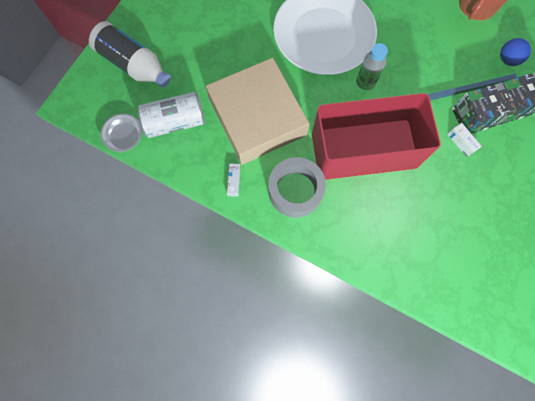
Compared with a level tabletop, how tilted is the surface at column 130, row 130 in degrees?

0

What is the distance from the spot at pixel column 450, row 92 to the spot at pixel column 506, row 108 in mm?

115

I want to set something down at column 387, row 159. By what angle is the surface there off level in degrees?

90

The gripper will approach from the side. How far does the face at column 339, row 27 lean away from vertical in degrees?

90

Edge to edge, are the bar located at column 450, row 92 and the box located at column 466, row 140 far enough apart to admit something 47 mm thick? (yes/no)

Yes.

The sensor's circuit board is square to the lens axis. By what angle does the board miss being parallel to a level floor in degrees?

15

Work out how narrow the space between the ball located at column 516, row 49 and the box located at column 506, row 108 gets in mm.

43

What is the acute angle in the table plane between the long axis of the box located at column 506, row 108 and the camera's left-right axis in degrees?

18

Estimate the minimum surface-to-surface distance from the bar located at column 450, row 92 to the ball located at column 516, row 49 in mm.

15

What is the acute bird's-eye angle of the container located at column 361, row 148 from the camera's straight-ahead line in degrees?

82

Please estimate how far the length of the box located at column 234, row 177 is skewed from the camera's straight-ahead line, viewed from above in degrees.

2

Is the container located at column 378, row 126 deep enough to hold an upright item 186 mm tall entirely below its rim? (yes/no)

No.

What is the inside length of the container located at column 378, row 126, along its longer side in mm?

202

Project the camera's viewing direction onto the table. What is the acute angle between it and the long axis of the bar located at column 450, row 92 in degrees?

75

